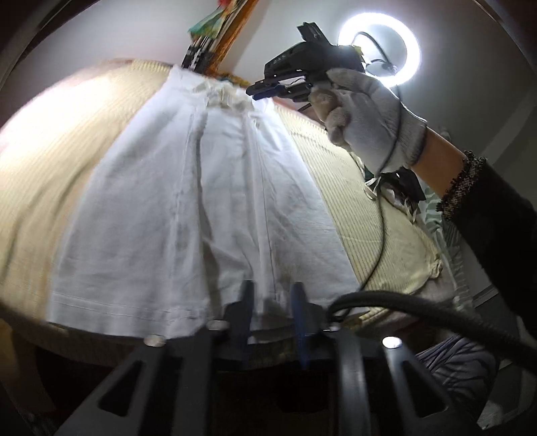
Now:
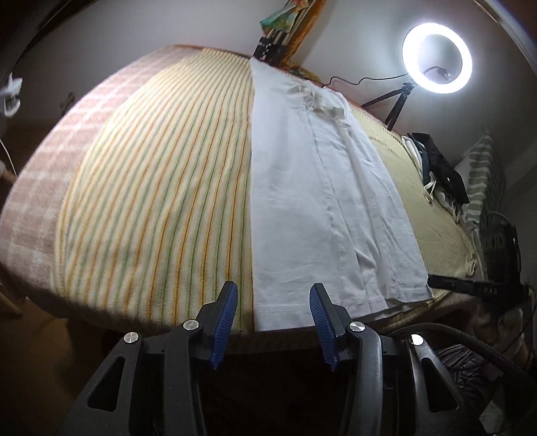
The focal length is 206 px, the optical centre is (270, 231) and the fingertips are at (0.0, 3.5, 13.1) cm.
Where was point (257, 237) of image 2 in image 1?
[72, 223]
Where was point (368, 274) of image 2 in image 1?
[228, 278]
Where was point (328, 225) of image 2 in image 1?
[169, 212]
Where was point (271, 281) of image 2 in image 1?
[71, 270]
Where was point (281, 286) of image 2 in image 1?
[81, 278]
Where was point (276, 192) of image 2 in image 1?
[115, 178]
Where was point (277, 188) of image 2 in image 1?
[118, 175]
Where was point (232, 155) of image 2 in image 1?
[95, 150]
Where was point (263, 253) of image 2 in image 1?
[70, 240]
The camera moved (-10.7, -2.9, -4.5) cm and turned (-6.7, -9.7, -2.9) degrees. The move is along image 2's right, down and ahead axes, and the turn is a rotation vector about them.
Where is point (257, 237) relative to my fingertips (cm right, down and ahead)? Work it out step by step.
Match in image 1: (72, 223)
Lens distortion: too large to triangulate
Depth by eye ≈ 16.0 cm
Right of the camera = (x - centre x) * depth / focal length = (257 - 270) * 16.0 / 206 = -1.0 cm
Down from the camera = (y - centre y) * depth / focal length = (237 - 231) * 16.0 / 206 = 0.5 cm
Offset = (right, down, depth) - fingertips = (-1.0, 0.5, 16.0) - (0.0, 3.5, 13.1) = (-1.0, -3.0, 2.9) cm
Would closing now pinch that exact spot? no
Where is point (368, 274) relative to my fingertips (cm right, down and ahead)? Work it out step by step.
Match in image 1: (228, 278)
Lens distortion: too large to triangulate
Depth by eye ≈ 18.8 cm
Right of the camera ≈ 9.8 cm
Down from the camera ≈ 4.4 cm
Offset = (right, down, depth) - fingertips = (9.8, 4.4, 18.8) - (0.0, 3.5, 13.1) = (9.8, 0.9, 5.7) cm
Would closing now pinch that exact spot? no
